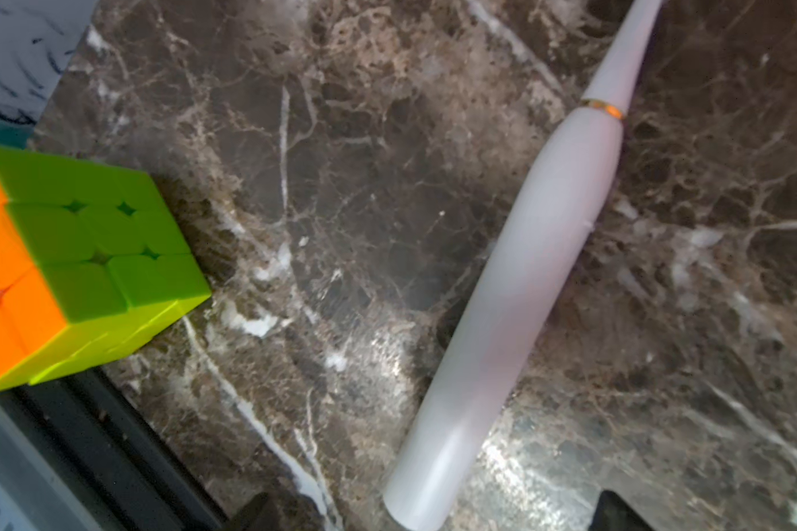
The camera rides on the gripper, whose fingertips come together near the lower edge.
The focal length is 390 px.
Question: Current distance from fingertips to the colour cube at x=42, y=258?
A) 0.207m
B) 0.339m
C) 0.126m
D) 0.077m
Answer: C

